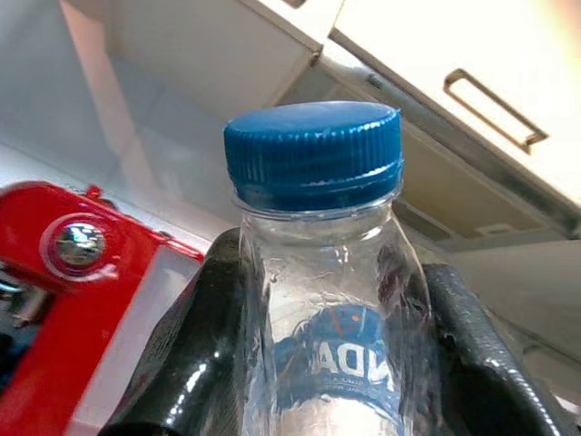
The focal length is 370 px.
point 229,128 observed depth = 6.6 centimetres.
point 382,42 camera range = 47.7 centimetres.
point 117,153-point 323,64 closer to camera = Point 323,64.
